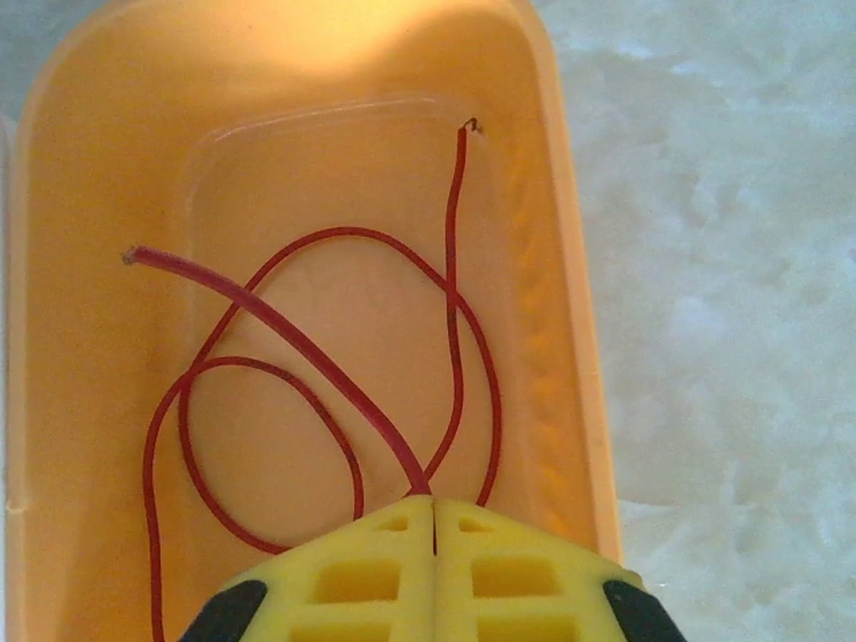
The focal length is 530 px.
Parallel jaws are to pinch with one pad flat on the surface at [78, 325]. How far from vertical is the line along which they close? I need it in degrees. 84°
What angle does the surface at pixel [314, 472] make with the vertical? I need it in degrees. 90°
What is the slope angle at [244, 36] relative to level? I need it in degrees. 86°
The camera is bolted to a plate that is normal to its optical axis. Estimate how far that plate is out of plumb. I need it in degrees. 79°
